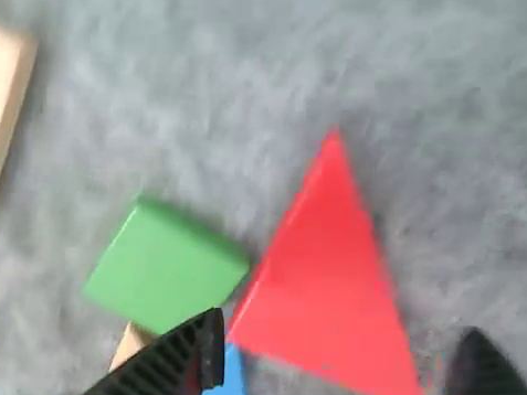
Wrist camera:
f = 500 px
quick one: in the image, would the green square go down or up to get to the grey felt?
Up
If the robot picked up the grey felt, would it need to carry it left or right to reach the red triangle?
Right
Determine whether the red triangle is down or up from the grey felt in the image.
Down
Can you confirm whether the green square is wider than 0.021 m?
Yes
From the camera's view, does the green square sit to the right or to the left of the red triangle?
Left
